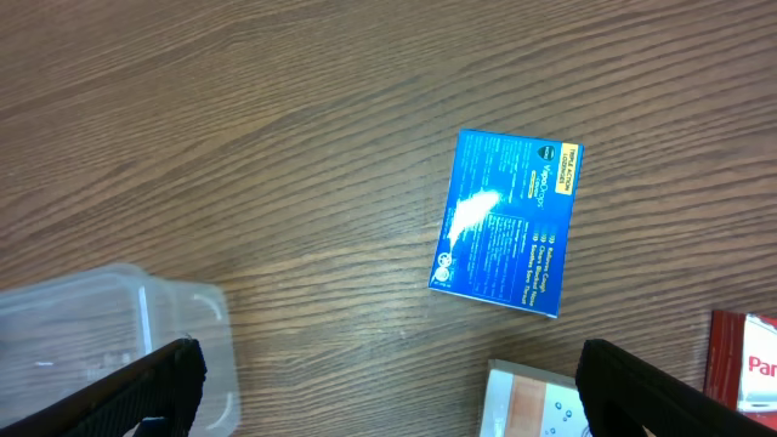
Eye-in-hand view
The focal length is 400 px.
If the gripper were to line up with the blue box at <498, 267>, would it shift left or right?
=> right
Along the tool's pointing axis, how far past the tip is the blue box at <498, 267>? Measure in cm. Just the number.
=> 14.9
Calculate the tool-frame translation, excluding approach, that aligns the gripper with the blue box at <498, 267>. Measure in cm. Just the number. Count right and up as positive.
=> (7.3, -6.5)
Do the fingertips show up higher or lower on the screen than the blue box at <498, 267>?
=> lower
